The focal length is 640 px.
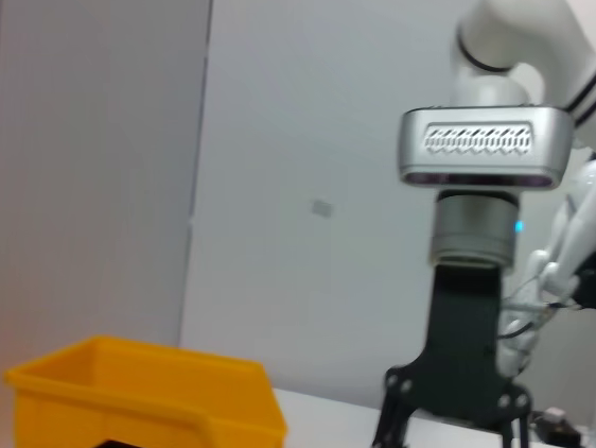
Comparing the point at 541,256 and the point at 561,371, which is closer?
the point at 541,256

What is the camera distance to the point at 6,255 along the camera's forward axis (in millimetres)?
616

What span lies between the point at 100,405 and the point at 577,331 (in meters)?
2.381

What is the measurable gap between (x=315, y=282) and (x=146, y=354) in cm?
32.9

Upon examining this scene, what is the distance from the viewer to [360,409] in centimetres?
87.3

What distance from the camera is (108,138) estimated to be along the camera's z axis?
2.437 ft

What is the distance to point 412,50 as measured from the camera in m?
0.868

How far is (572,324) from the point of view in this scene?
8.332ft

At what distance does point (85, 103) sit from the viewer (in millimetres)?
696

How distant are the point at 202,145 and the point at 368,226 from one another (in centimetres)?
27.4

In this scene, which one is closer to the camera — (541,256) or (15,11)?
(15,11)

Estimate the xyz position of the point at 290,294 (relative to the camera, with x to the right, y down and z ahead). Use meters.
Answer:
(-0.012, 0.103, 0.944)

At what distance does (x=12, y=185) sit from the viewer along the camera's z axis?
23.99 inches

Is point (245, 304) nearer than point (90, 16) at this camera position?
No

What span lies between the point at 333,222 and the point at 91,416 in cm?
46.9

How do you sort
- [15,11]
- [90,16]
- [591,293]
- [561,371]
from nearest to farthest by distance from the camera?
[15,11]
[90,16]
[591,293]
[561,371]

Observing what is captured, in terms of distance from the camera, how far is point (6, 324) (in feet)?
2.062

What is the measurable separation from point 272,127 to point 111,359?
0.410m

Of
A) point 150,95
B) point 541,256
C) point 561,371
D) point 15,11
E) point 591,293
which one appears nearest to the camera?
point 15,11

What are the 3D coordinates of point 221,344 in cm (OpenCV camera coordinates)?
(-11.6, 18.2, 97.7)

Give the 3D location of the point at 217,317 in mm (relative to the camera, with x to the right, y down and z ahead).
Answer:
(-121, 142, 976)

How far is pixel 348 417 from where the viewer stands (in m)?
0.838

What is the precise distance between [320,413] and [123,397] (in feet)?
1.252
